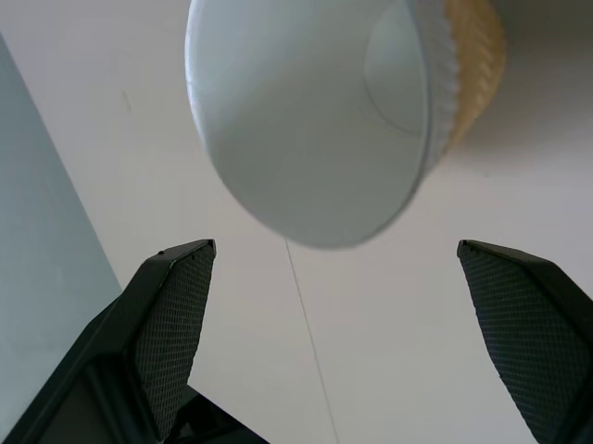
(1) Give the depth of pixel x=192, y=21 relative to the camera.
[A] 9.4 in
[B] 3.0 in
[C] 6.4 in
[D] 4.4 in
Solution: [D] 4.4 in
(2) is pixel x=253, y=90 behind pixel x=334, y=416 depth-wise
[A] Yes
[B] No
Solution: [B] No
(3) Next, the distance between pixel x=192, y=21 and pixel x=334, y=416.
[A] 15.0 in
[B] 7.2 in
Solution: [A] 15.0 in
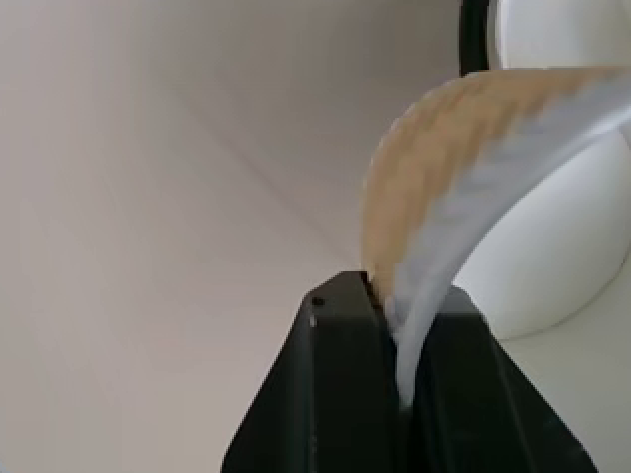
(4) Give the depth of pixel x=135, y=75 relative to the camera.
[A] 15.5 in
[B] 8.0 in
Solution: [A] 15.5 in
(5) is pixel x=329, y=331 behind pixel x=135, y=31 depth-wise
[A] Yes
[B] No
Solution: [B] No
(6) Next, the distance between pixel x=101, y=79 and pixel x=135, y=75.
[A] 1.5 in
[B] 1.0 in
Solution: [B] 1.0 in
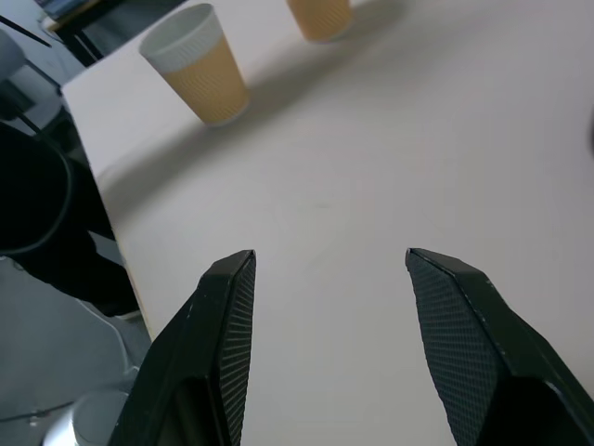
(7) Give the depth of pixel x=157, y=244 relative to the camera.
[A] 12.1 in
[B] 21.5 in
[C] 6.8 in
[D] 3.8 in
Solution: [A] 12.1 in
(8) is pixel x=107, y=189 behind pixel x=416, y=45 depth-wise
[A] Yes
[B] No
Solution: [A] Yes
(9) Next, the distance between pixel x=486, y=371 and pixel x=144, y=245.
[A] 11.6 in
[B] 8.2 in
[C] 16.4 in
[D] 5.8 in
Solution: [A] 11.6 in
